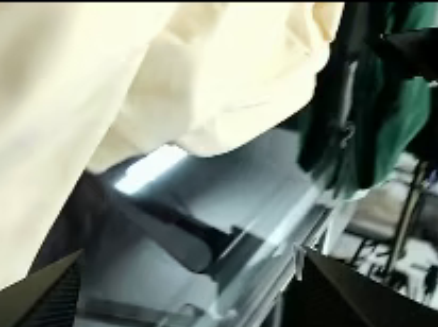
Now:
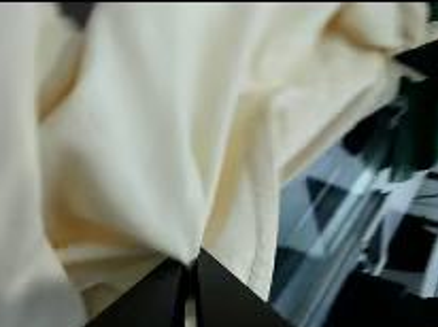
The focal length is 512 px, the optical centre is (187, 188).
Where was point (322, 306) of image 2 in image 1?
[274, 281]
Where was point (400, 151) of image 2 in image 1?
[347, 173]
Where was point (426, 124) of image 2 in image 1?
[373, 149]
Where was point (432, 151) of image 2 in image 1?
[374, 174]
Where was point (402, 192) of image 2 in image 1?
[337, 218]
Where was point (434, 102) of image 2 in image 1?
[384, 131]
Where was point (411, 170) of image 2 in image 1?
[353, 191]
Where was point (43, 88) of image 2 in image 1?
out of view
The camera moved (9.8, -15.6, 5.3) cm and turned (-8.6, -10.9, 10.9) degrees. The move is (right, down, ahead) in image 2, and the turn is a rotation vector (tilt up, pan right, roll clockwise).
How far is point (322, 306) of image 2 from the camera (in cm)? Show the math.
Same point in image 1: (274, 281)
Lens distortion: small
Without the rotation = (274, 281) rotated by (8.6, 10.9, -10.9) degrees = (386, 178)
Shift in y = 178 - 306 = -128 px
Pixels from centre = 178 - 188 = -10 px
Depth = (focal length * move down - pixels from centre * move ahead) / shift = (512 * (-15.6) - (-10) * 5.3) / (-128) = (-7987.2 - (-53)) / (-128) = -7934.2 / (-128) = 62.0 cm
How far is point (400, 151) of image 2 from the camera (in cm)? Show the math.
Same point in image 1: (347, 173)
Lens distortion: small
Without the rotation = (347, 173) rotated by (8.6, 10.9, -10.9) degrees = (452, 47)
Shift in y = 47 - 151 = -104 px
Pixels from centre = 47 - 188 = -141 px
Depth = (focal length * move down - pixels from centre * move ahead) / shift = (512 * (-15.6) - (-141) * 5.3) / (-104) = (-7987.2 - (-747.3)) / (-104) = -7239.9 / (-104) = 69.6 cm
